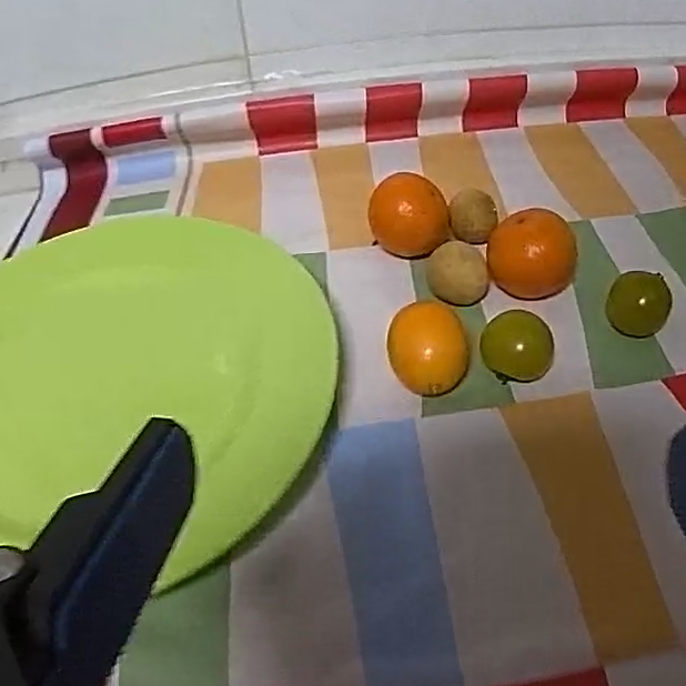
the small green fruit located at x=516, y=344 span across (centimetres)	3.0
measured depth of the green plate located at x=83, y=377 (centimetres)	27.3
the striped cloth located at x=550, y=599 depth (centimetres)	19.5
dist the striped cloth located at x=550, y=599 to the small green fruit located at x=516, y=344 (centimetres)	10.2
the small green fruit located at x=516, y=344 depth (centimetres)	26.4
